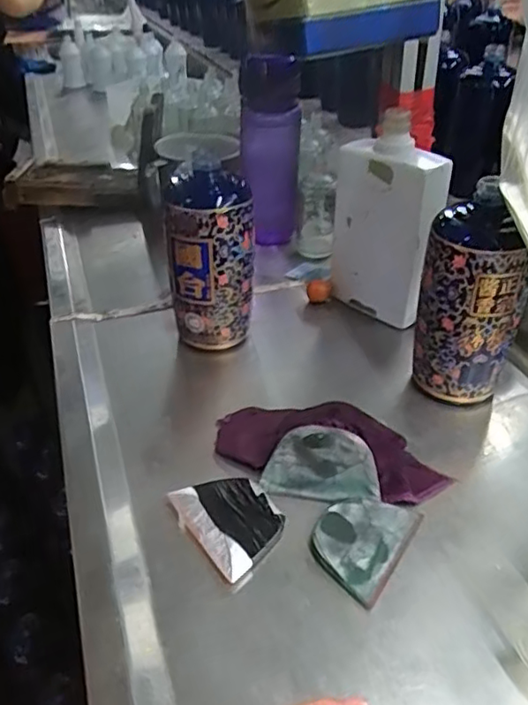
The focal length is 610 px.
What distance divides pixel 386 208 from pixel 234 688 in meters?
0.438

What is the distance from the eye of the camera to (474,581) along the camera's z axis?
0.404 m

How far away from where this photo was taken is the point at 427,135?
2.096 ft

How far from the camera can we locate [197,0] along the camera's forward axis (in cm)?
207.8

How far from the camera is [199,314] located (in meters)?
0.588

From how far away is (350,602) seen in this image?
0.383 metres

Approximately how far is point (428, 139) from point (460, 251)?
0.762ft

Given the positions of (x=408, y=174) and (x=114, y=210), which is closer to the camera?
(x=408, y=174)

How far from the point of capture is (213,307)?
22.82 inches

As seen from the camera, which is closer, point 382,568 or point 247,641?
point 247,641

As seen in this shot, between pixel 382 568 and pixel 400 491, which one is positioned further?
pixel 400 491

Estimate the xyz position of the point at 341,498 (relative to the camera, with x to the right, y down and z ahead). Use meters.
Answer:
(0.056, 0.106, 0.444)

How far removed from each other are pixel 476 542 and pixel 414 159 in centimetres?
33.5

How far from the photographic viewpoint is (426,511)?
0.443 metres

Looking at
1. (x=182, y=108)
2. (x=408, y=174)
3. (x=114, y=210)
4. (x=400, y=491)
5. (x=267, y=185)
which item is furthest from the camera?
(x=182, y=108)

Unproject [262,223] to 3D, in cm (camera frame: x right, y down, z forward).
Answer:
(-0.2, -17.9, 84.7)

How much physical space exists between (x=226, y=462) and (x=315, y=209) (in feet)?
1.374

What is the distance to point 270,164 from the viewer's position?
0.778 m

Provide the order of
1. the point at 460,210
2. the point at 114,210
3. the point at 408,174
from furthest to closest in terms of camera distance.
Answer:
the point at 114,210 > the point at 408,174 > the point at 460,210

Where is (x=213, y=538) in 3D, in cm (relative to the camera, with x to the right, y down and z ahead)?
(-3.5, 12.6, 41.8)

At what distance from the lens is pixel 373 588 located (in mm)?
390

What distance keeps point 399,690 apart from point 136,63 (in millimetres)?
1486

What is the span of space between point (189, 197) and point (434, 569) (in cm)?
35.4
